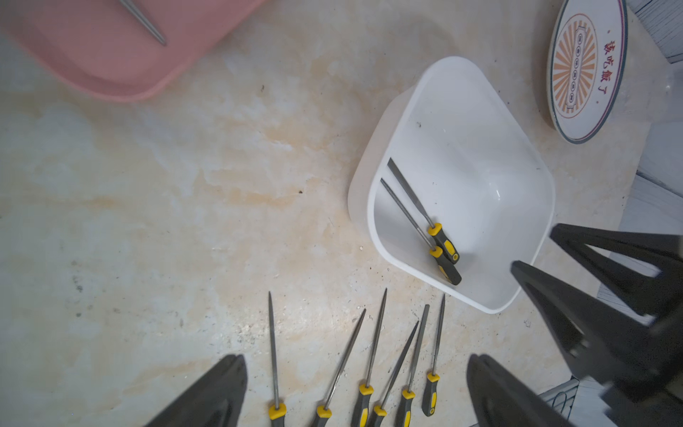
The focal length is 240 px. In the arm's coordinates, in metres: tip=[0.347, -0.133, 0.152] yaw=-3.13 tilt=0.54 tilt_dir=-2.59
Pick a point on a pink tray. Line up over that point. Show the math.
Pink tray: pixel (84, 37)
Spot straight below the gripper: (276, 253)
Error right in the picture ~ -0.101 m
Error up in the picture ~ 0.138 m
Picture right, in the arm's axes = (cos(yaw), sin(yaw)) = (cos(-3.13), sin(-3.13)) = (-1.000, -0.012)
Picture up, in the arm's axes = (-sin(yaw), cos(yaw)) = (0.012, -1.000)
Move = error right * picture right + error up * picture up = -0.101 * (-1.000, -0.012) + 0.138 * (0.012, -1.000) = (0.103, -0.137) m
New position = tip + move = (0.347, -0.133) + (0.103, -0.137) = (0.450, -0.270) m
Distance to move = sqrt(0.103**2 + (-0.137)**2) = 0.171 m
Already lined up (within 0.02 m)? 0.171 >= 0.02, so no
